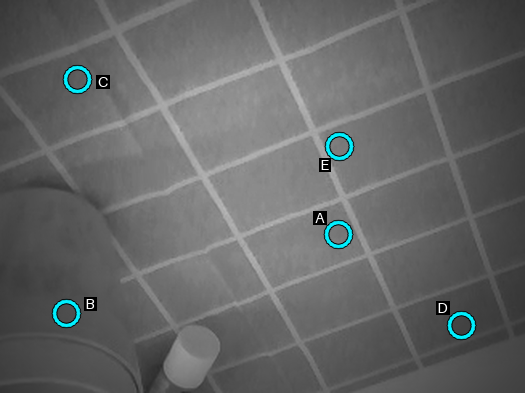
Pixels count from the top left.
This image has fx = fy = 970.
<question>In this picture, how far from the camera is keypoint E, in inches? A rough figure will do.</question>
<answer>16 inches.</answer>
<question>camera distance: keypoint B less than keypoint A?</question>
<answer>Yes</answer>
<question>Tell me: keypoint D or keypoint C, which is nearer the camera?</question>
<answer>Keypoint C is nearer.</answer>
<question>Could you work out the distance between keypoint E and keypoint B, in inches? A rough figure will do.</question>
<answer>5 inches</answer>
